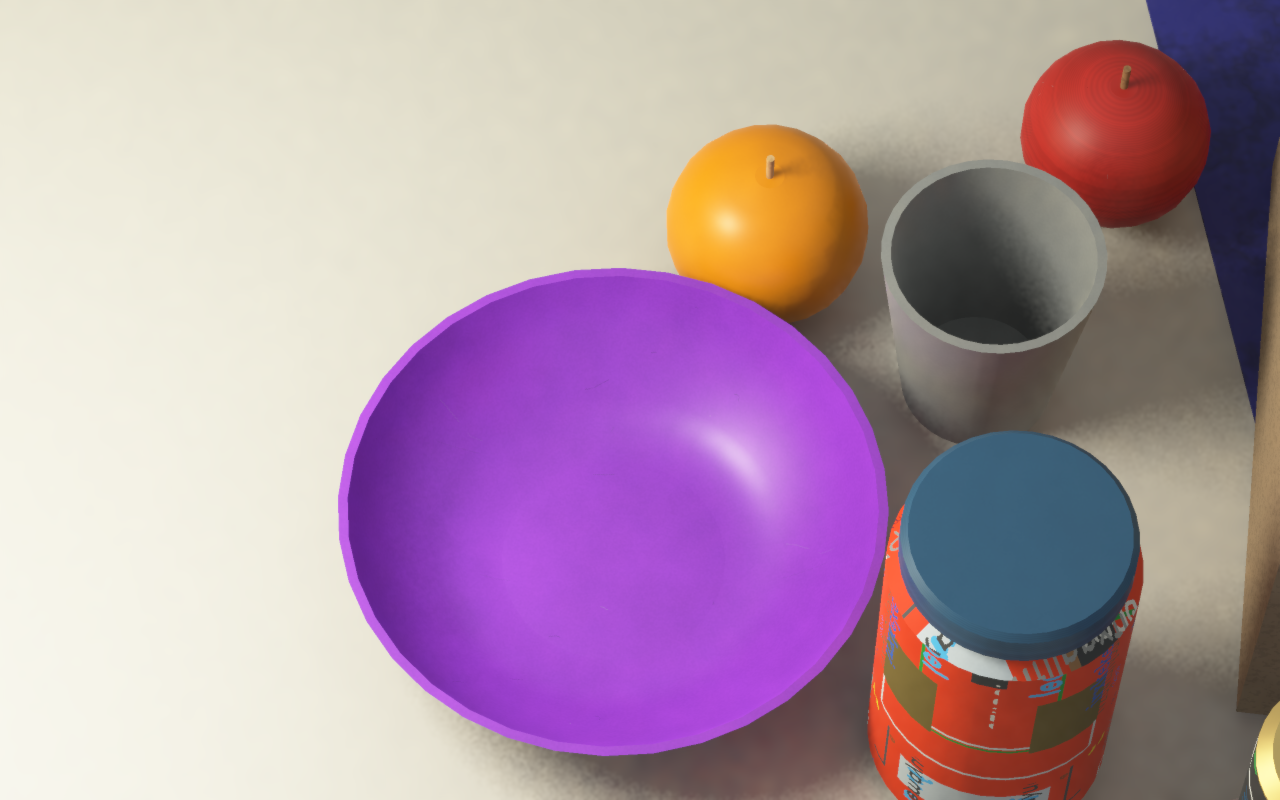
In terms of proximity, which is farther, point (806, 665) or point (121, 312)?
point (121, 312)

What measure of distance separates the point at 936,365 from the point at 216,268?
0.806 ft

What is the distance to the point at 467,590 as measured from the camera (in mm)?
1327

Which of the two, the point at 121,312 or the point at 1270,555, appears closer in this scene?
the point at 1270,555

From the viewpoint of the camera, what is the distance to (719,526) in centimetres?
134.0

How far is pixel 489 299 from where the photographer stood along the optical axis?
1.337 m

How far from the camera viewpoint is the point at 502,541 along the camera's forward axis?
133.7 cm

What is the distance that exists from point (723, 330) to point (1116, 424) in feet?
0.430

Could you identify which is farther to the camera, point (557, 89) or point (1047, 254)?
point (557, 89)

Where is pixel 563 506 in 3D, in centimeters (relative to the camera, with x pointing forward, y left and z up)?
(134.3, 2.4, -3.4)

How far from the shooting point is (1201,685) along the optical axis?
131.8 centimetres

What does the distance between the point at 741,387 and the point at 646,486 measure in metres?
0.043

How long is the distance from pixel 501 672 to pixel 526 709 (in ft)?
0.062

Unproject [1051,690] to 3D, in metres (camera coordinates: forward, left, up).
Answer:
(1.197, -0.116, -0.082)

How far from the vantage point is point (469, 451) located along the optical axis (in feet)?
4.409

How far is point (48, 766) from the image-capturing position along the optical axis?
4.276 feet

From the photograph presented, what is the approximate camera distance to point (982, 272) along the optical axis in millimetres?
1359

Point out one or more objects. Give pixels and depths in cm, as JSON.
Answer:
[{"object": "jar", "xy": [1004, 622], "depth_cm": 117.5}]
